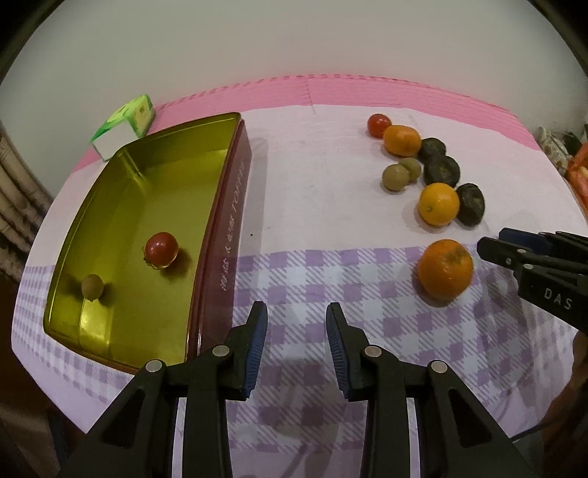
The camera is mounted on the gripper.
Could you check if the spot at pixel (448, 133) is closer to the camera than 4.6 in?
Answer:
no
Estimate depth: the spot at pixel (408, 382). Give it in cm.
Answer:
6.3 cm
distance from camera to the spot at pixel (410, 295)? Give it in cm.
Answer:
14.1 cm
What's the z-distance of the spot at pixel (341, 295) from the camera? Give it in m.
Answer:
0.145 m
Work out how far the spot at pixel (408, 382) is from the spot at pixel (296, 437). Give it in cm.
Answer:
8.4 cm
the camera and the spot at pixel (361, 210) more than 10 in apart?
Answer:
no
